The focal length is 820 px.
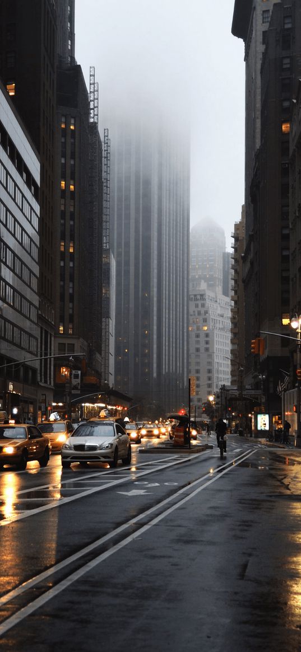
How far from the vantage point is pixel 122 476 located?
22531 mm

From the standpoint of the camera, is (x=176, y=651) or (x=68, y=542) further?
(x=68, y=542)

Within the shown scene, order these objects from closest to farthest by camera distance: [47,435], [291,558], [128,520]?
[291,558] → [128,520] → [47,435]

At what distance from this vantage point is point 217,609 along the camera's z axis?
6895mm

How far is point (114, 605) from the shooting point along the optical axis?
7.01 m

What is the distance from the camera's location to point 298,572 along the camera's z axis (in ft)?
28.7

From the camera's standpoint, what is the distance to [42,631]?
614 cm

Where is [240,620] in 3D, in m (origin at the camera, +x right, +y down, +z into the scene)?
(0.72, 2.37, 6.57)

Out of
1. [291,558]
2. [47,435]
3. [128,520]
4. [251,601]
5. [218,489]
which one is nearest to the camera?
[251,601]

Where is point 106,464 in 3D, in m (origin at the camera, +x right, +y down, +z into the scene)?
(-1.54, 4.87, 28.77)

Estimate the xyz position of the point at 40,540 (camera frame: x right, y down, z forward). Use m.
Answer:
(-1.45, 2.83, 10.76)

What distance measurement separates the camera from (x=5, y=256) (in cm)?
7638

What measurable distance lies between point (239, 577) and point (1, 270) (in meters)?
68.0

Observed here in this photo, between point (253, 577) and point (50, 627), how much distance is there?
9.61ft

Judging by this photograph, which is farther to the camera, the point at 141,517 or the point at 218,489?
the point at 218,489

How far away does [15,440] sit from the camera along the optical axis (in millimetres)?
27203

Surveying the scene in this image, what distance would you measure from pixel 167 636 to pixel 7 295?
72391 mm

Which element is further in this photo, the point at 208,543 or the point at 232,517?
the point at 232,517

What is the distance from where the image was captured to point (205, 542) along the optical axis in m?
10.9

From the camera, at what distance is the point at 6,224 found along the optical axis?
77438mm

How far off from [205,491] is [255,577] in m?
10.0

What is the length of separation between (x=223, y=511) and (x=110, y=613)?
794cm

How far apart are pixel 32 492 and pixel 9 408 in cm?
6153
